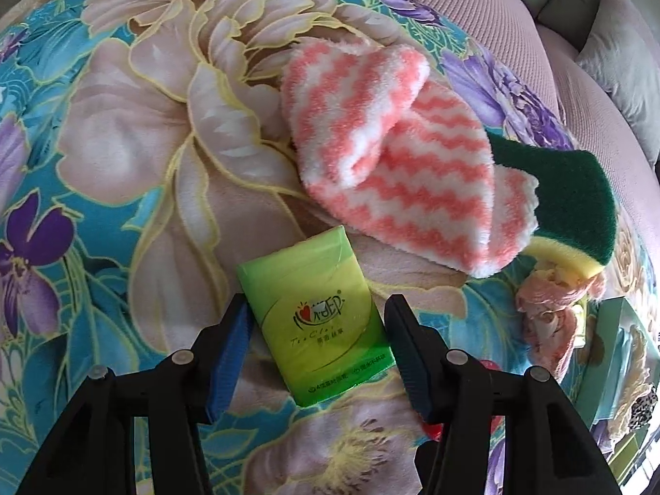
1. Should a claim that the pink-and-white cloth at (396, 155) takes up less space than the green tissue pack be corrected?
Yes
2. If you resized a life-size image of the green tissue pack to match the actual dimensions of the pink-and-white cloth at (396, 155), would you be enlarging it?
Yes
